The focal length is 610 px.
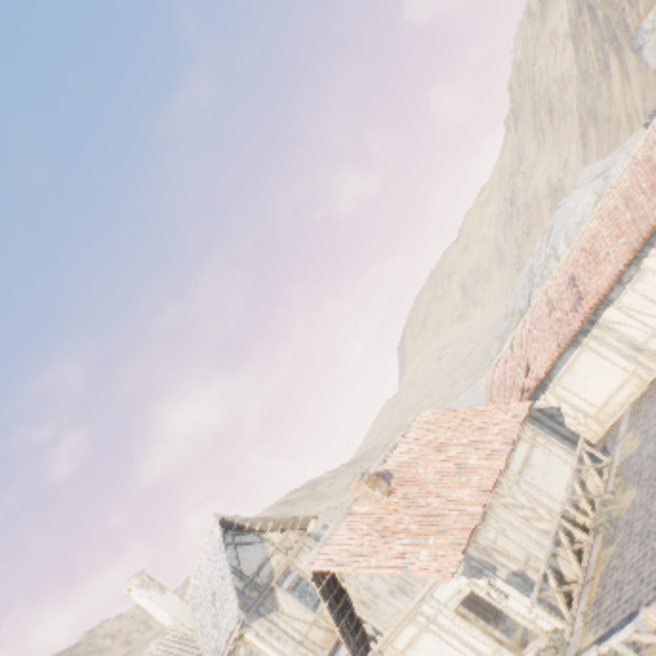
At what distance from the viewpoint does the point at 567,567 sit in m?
14.6

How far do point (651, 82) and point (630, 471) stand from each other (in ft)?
153

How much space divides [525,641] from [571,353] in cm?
946

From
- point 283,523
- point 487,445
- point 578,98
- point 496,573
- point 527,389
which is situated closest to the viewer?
point 496,573

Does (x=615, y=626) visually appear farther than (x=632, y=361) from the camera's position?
No

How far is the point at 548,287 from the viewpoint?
22.7 m

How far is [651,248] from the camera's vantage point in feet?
58.2

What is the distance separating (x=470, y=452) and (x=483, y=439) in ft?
2.53

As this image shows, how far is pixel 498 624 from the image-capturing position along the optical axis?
61.5 ft

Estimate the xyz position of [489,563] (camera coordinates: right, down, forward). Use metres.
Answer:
(3.89, 5.68, 13.96)

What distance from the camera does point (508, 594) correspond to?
1259 cm

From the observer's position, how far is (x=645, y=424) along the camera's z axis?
1727 cm

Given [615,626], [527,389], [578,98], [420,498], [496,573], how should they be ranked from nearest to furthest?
[615,626]
[496,573]
[420,498]
[527,389]
[578,98]

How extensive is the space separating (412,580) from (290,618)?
22.8ft

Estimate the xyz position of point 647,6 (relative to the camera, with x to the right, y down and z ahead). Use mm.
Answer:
(25965, -25644, 49890)

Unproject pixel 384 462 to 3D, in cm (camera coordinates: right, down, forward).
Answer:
(187, 441, 1927)

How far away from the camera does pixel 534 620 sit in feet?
45.2

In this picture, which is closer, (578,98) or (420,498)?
(420,498)

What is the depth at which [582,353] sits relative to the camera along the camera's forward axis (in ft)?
66.1

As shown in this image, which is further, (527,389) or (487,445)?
(527,389)

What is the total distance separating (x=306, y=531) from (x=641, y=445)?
1257 centimetres

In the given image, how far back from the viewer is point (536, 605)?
13.1 metres

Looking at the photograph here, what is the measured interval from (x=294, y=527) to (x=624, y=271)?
48.3 feet
